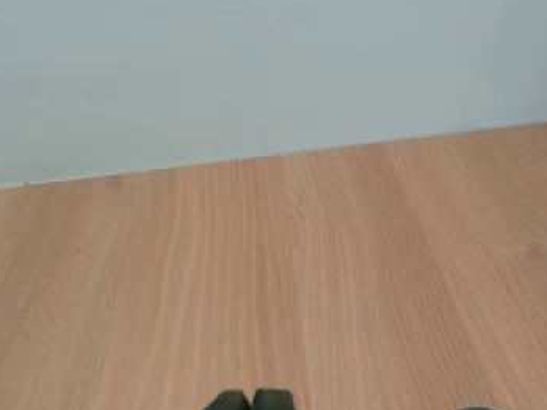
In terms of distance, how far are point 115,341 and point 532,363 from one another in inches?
8.44

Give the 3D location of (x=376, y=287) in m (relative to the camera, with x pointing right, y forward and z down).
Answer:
(0.059, 0.340, 0.047)

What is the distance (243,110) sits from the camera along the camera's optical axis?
0.474 m

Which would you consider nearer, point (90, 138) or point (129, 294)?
point (129, 294)

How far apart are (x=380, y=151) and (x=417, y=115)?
0.042 m

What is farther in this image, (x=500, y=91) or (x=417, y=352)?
(x=500, y=91)

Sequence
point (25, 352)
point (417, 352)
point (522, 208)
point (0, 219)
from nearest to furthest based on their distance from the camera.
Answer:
point (417, 352)
point (25, 352)
point (522, 208)
point (0, 219)

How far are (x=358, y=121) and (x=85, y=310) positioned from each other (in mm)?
253

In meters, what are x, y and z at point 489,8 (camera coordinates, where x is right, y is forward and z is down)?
(0.159, 0.444, -0.144)

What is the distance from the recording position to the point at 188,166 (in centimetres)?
49.7

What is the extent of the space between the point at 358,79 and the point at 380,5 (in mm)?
55

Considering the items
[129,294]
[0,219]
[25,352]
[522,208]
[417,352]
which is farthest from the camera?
[0,219]

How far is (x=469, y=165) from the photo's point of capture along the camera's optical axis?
446mm

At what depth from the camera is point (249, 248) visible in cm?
38.9

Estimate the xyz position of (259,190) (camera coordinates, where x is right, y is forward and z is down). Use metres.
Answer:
(-0.010, 0.452, -0.010)

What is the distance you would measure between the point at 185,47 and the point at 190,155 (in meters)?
0.086

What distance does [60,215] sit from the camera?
45.3 centimetres

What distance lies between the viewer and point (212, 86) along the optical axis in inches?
18.23

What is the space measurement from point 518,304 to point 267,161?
23.7 cm

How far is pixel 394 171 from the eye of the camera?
452 millimetres

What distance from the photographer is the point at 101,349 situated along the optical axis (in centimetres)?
32.5

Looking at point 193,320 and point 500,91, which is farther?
point 500,91

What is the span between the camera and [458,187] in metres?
0.422
